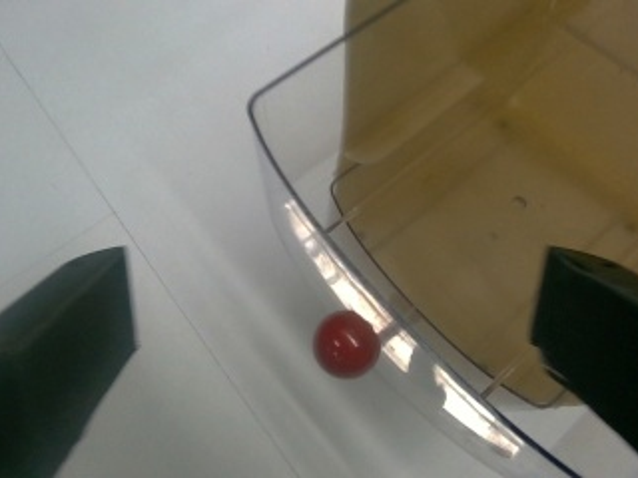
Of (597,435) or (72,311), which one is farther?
(597,435)

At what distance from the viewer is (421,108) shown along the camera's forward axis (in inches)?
7.20

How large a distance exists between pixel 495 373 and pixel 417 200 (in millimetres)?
104

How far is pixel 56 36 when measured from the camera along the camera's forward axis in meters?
0.333

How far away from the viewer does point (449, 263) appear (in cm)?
24.9

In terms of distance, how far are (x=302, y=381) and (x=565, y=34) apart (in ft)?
0.761

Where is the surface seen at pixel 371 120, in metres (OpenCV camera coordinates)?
(0.020, -0.045, 0.167)

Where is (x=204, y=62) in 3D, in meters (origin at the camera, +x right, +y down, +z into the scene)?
(-0.088, -0.135, 0.325)

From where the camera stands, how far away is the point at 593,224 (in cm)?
25.9

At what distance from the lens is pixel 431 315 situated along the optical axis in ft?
0.786

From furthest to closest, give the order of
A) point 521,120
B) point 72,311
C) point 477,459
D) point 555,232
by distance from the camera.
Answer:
point 521,120 → point 555,232 → point 477,459 → point 72,311

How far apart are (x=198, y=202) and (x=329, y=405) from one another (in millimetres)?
149

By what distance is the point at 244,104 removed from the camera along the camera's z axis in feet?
1.019

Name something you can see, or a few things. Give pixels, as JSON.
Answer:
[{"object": "small red knob", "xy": [345, 345]}]

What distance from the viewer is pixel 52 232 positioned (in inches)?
10.59

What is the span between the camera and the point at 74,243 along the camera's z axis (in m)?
0.266

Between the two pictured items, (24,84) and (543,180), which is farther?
(24,84)

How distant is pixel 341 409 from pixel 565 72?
0.731ft
